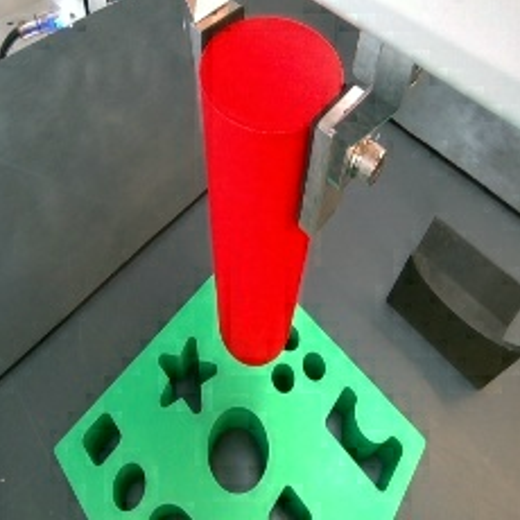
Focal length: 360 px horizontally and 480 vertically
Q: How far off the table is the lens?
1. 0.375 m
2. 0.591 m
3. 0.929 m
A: 1
